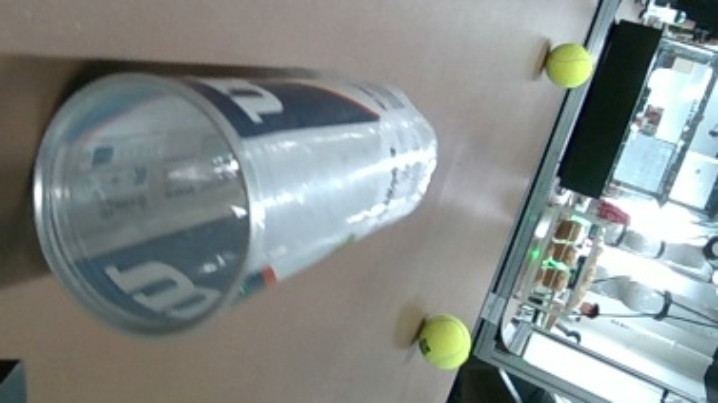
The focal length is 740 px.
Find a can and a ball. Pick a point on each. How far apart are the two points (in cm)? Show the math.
Can: at (185, 192), depth ≈ 25.0 cm
Ball: at (444, 339), depth ≈ 94.4 cm
Difference across the image ≈ 33.9 cm
Depth difference = 94.4 − 25.0 = 69.4 cm
Distance = √(difference across the image² + depth difference²) = √(33.9² + 69.4²) = 77.2 cm
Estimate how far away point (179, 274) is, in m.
0.227
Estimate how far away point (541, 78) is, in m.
1.154
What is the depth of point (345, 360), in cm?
65.4
